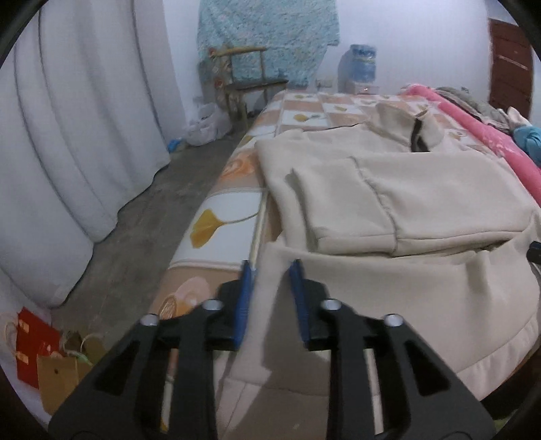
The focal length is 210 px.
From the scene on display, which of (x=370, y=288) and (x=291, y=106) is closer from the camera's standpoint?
(x=370, y=288)

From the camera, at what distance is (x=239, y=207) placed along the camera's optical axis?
20.5cm

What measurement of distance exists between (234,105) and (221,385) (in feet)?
5.968

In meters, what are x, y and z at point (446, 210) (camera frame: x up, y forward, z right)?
(0.005, 0.160, 0.183)

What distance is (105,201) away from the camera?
3.032ft

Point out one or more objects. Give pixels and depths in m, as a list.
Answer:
- bed [304, 112]: 0.418 m

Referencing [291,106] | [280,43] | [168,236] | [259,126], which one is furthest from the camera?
[280,43]

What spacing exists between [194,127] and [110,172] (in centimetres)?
76.5

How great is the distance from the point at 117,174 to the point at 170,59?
38.03 inches

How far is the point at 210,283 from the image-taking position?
0.148 meters

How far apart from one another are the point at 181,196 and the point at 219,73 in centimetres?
120.2

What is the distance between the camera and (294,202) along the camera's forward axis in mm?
177

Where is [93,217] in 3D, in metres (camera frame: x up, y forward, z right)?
(-0.015, 0.825, -0.981)

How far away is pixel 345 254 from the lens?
13.7 cm

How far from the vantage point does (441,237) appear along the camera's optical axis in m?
0.127

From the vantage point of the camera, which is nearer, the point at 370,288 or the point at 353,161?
the point at 370,288

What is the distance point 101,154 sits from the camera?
850 millimetres

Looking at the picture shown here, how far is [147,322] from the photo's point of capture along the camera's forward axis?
2.45 inches
